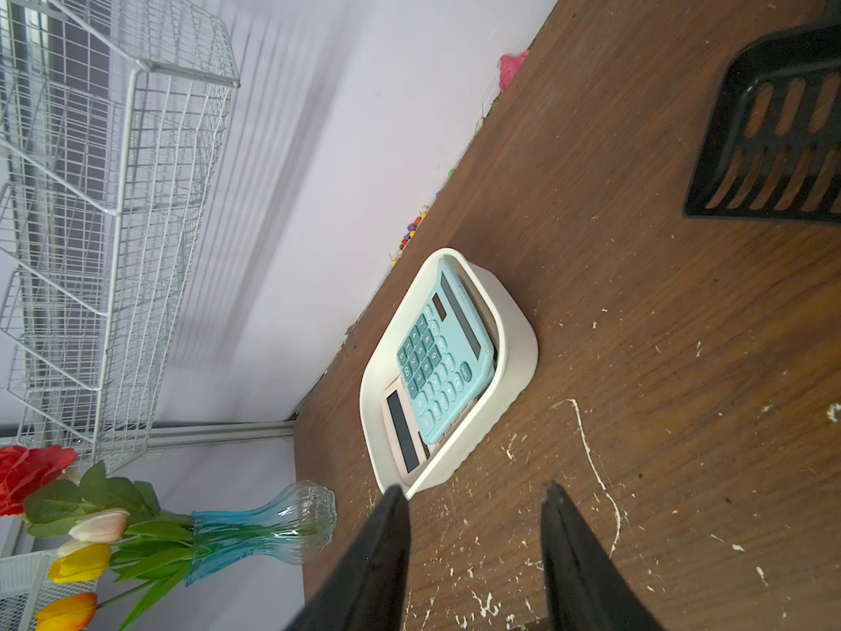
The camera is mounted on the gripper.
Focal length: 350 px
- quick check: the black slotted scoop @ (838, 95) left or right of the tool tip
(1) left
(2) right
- 2
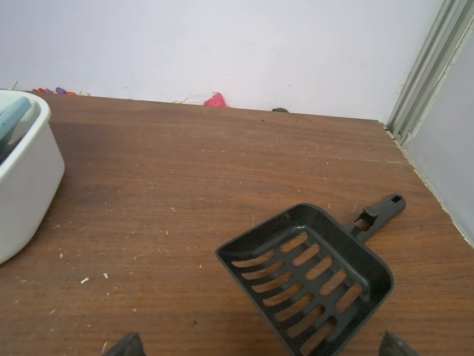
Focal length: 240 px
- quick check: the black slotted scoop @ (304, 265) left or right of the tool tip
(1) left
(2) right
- 2
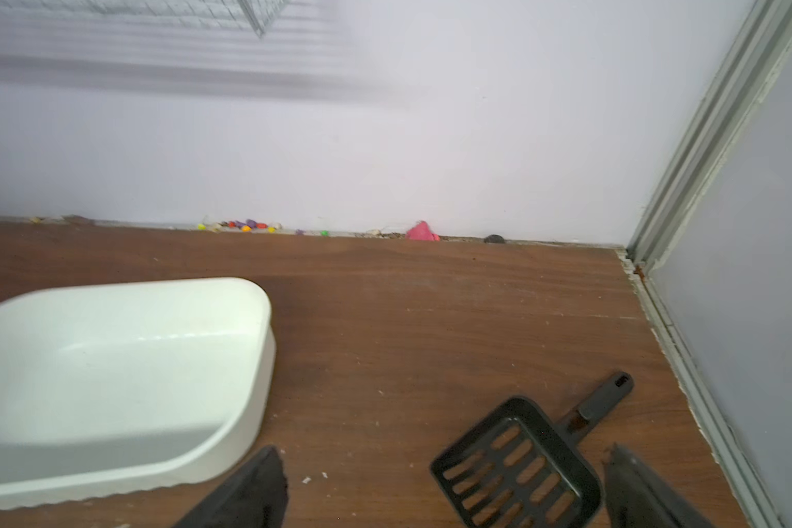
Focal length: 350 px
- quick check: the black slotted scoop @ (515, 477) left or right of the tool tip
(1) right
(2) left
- 1
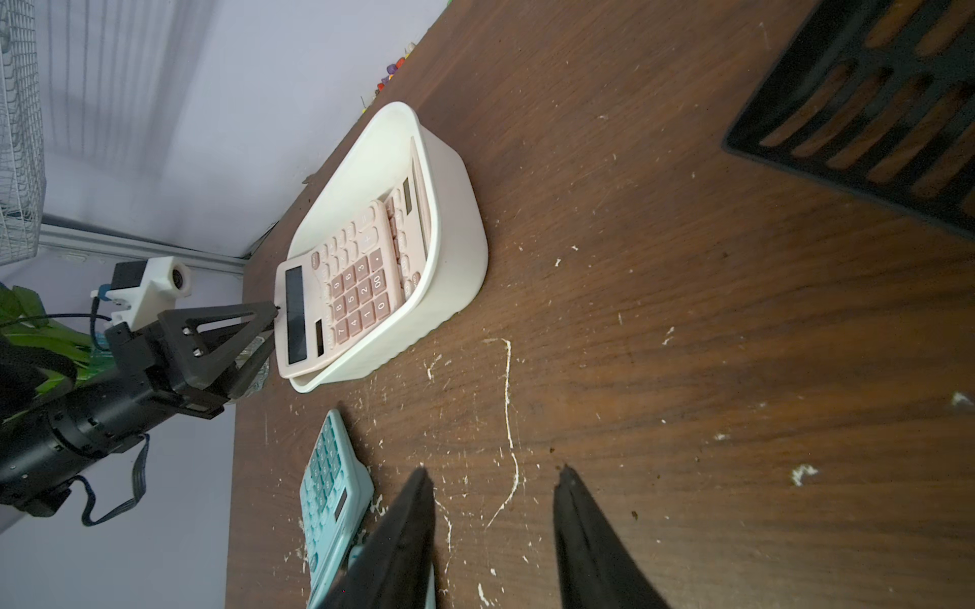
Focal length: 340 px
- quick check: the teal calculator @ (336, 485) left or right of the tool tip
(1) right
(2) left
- 2
